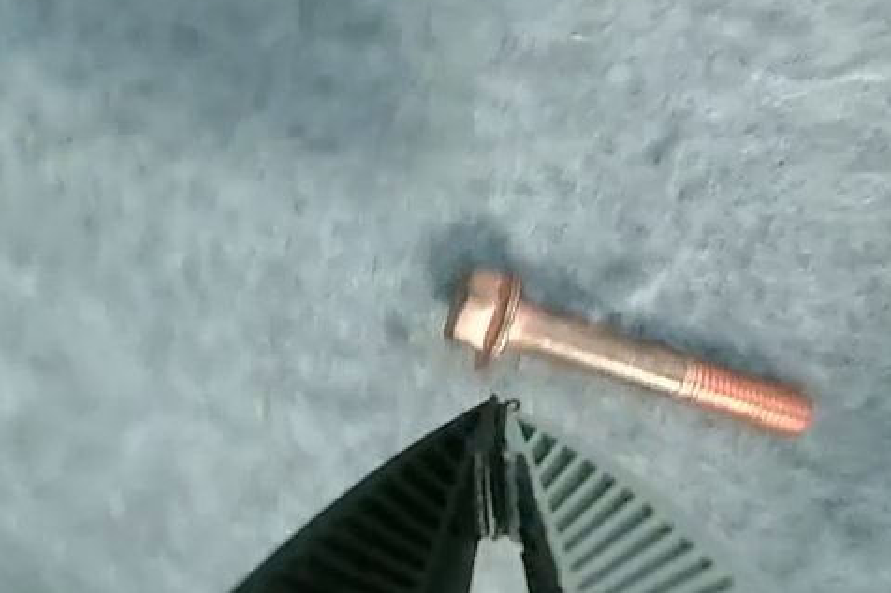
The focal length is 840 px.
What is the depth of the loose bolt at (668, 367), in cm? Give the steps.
Actual size ~ 7.7 cm
Edge pixels: (454, 306), (812, 408)
Apparent size = sqrt((812 - 454)**2 + (408 - 306)**2) = 372 px
Depth = focal length * actual size / apparent size = 840 * 7.7 / 372 = 17.4 cm
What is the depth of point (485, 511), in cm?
11.9
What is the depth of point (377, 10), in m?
0.153
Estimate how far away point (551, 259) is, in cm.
16.6
